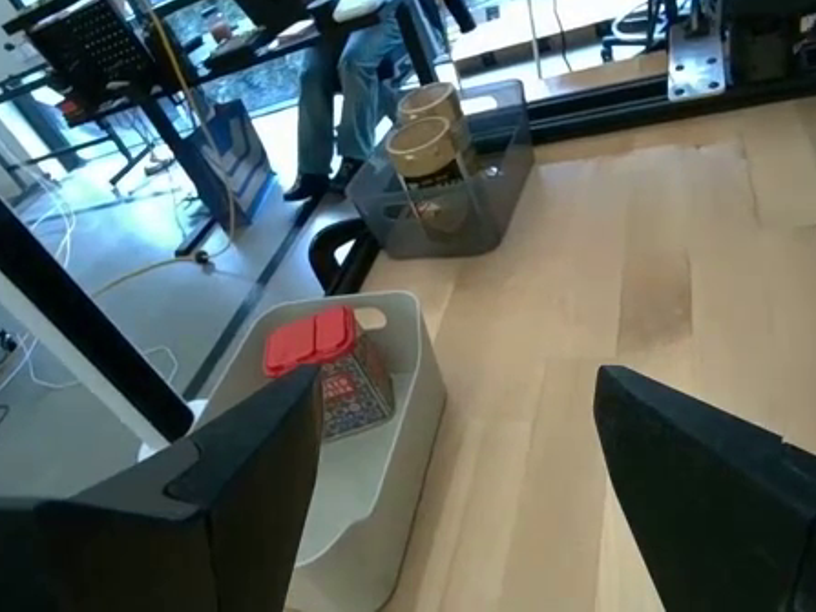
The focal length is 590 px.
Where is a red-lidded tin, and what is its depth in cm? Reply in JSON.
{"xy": [324, 338], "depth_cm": 39.3}
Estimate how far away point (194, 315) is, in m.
2.418
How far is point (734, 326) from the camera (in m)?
0.381
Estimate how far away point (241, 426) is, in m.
0.078
